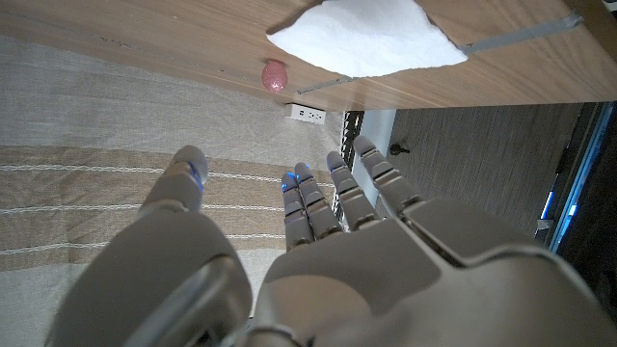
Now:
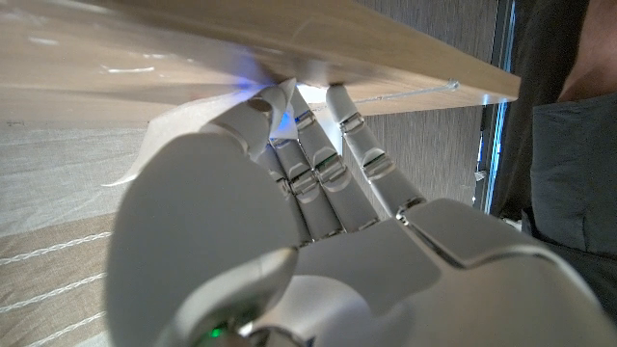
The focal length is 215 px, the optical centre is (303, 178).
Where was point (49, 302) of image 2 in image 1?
[107, 214]
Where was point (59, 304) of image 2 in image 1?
[114, 218]
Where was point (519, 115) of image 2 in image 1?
[614, 164]
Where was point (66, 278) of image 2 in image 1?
[123, 198]
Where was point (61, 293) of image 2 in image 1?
[117, 210]
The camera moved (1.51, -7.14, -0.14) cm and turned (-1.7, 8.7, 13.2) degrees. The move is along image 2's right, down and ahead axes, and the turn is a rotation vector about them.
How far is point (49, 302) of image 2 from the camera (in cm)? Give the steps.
In image 1: (107, 214)
Lens distortion: small, but non-square pixels can throw off triangulation
Depth: about 56.5 cm
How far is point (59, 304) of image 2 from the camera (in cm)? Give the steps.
In image 1: (114, 218)
Lens distortion: small, but non-square pixels can throw off triangulation
Depth: about 57.7 cm
